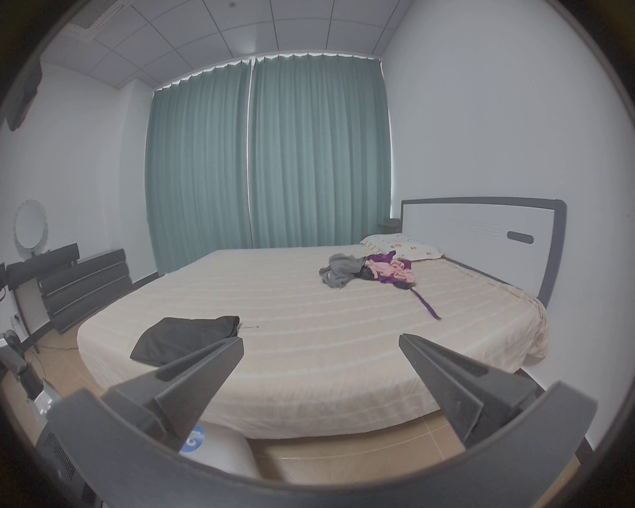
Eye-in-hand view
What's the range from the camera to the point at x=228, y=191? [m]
about 1.812 meters
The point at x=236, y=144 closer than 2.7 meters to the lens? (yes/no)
yes
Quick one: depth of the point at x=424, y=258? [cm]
about 107.4 centimeters
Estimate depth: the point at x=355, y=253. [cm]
about 135.7 centimeters
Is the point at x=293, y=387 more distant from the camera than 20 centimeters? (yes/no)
yes
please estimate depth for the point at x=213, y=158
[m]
about 1.696 meters
